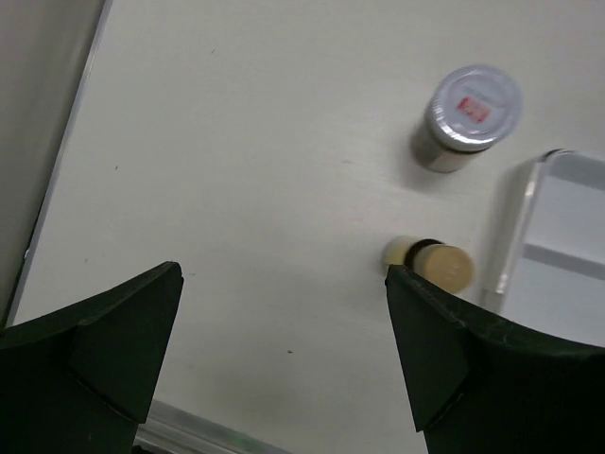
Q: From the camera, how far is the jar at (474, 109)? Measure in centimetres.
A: roughly 26.6 cm
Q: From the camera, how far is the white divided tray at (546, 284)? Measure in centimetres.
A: roughly 33.5 cm
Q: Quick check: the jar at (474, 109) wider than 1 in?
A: yep
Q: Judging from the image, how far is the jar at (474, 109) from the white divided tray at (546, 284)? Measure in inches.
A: roughly 7.2 in
